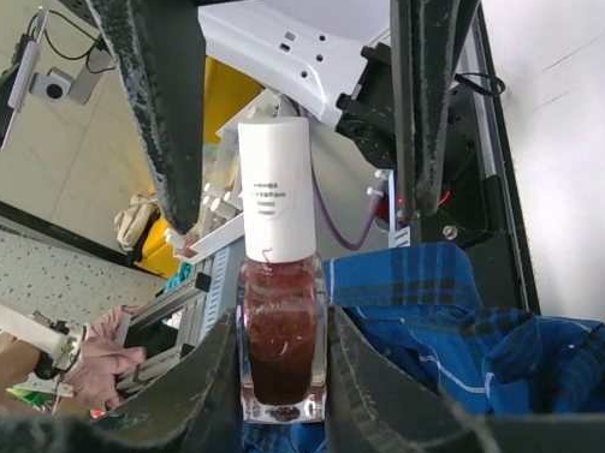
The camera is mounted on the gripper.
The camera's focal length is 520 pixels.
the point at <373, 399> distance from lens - 8.0cm
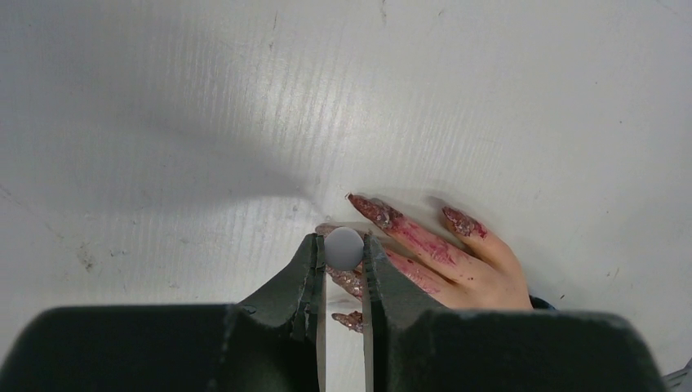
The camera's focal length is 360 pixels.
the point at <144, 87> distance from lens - 13.1cm
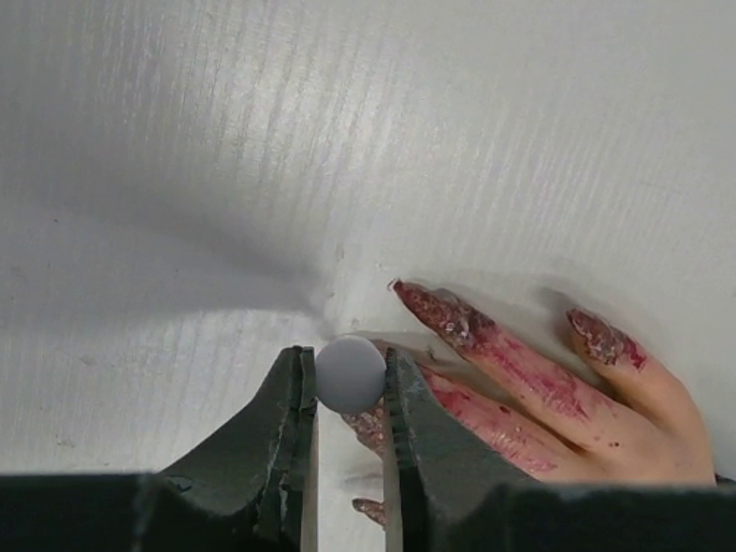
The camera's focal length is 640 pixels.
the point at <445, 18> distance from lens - 15.3cm
